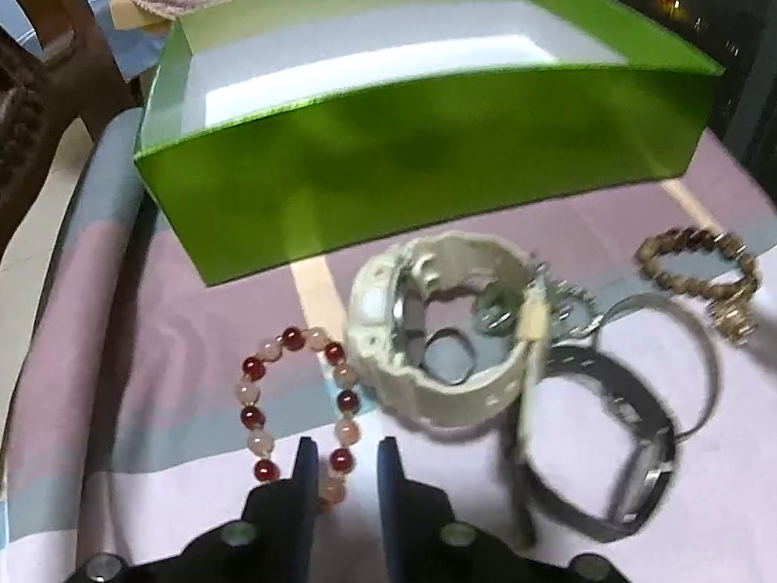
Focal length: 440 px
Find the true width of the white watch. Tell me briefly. Just about 5.4cm.
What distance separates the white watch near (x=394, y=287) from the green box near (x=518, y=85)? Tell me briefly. I'd say 9.0cm.
